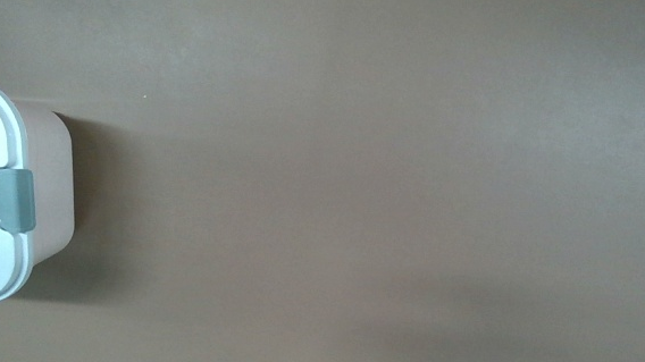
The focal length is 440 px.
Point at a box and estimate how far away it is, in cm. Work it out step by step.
Pixel: (13, 205)
Opposite edges: (14, 103), (14, 292)
Span in pixels = 292 - 103 = 189 px
Real span ≈ 19.8 cm
Distance = focal length × real span / span in pixels = 440 × 19.8 / 189 = 46.1 cm
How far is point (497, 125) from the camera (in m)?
0.57
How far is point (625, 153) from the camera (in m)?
0.57
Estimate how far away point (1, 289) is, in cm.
46.1
